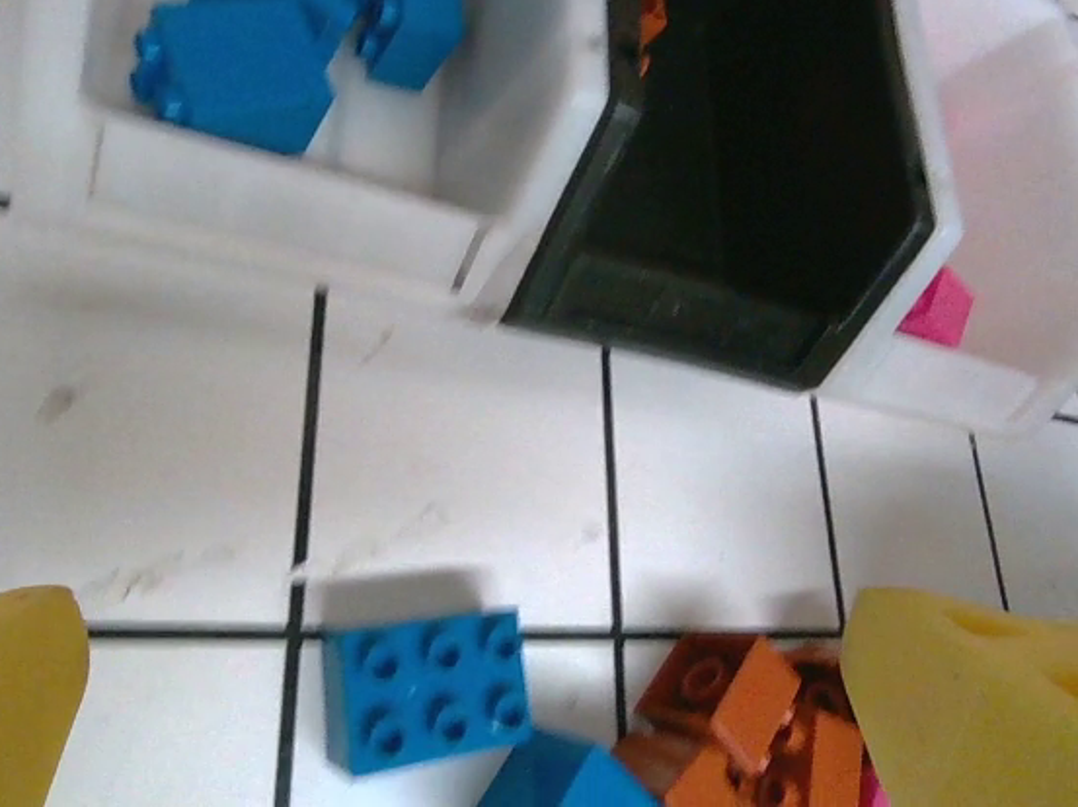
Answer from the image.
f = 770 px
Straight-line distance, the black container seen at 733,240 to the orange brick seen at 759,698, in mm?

About 163 millimeters.

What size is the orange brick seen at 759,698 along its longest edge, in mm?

About 32 millimeters.

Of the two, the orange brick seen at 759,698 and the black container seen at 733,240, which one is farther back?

The black container.

